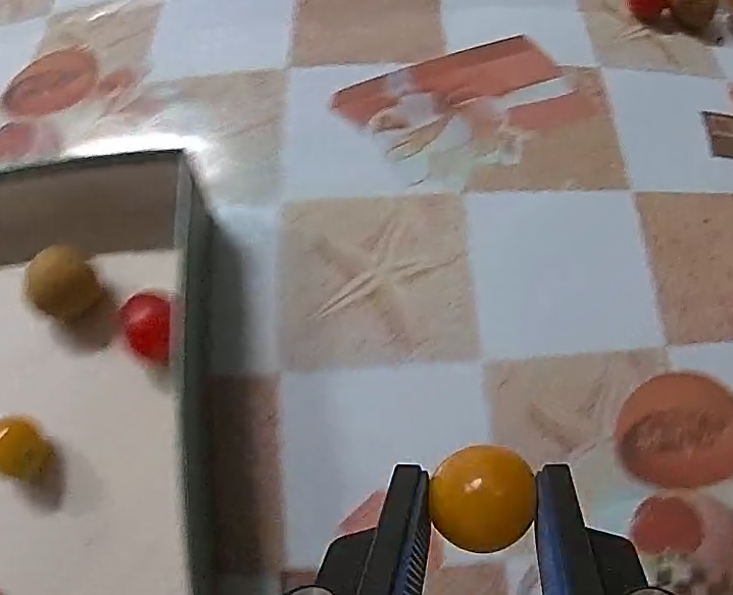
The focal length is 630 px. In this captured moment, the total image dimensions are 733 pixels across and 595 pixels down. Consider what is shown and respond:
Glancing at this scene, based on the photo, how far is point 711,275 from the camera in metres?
0.21

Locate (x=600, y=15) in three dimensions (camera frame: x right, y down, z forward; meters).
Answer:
(0.105, -0.135, 0.262)

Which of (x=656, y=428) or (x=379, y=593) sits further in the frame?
(x=656, y=428)

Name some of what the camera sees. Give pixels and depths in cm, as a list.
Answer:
- yellow tomato [483, 498]: 10.9 cm
- counter [376, 54]: 25.2 cm

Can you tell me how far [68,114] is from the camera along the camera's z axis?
0.25 meters

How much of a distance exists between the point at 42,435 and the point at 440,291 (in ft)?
0.47

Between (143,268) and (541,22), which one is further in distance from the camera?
(541,22)

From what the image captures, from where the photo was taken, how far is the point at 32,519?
0.18 metres

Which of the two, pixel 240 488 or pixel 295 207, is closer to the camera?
pixel 240 488

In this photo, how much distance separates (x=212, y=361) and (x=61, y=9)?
0.21 m

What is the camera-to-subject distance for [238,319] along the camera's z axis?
0.21 meters

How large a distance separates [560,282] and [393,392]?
7.0 cm

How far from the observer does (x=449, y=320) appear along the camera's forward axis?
207 mm

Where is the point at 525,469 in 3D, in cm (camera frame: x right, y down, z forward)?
(2.9, 3.3, 11.3)

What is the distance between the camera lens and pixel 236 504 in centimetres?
18.6

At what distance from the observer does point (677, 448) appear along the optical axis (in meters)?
0.19

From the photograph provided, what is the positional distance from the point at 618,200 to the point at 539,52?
7.9 cm

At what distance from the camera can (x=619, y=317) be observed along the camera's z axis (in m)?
0.20
